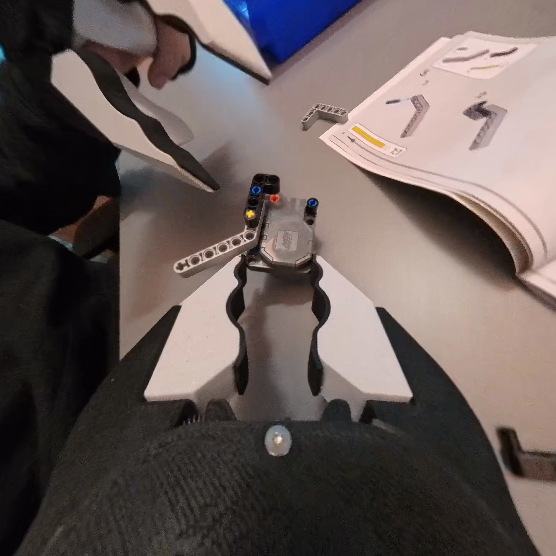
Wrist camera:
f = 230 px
Does the lego assembly at pixel 285,241 lie beyond 50 millimetres of the camera? (yes/no)
Yes
which is nearer, the loose grey L-beam at pixel 325,115 or the long grey angled beam at pixel 217,252
The long grey angled beam
Can you measure the open instruction booklet at pixel 451,135 to the lego assembly at pixel 285,241?
Approximately 123 millimetres
Which one is farther, camera-wise: the open instruction booklet at pixel 451,135 or the point at 278,94?
The point at 278,94
Relative to the camera, is the point at 463,103 nearer than the point at 547,525? (yes/no)
No
Is the point at 301,356 nearer to the point the photo was taken from than the point at 506,239? (yes/no)
No
How far off is the long grey angled beam at pixel 217,252 from the loose grey L-beam at pixel 325,115?
Approximately 178 millimetres
For this image, determine the depth of the point at 40,345.
Approximately 196 millimetres
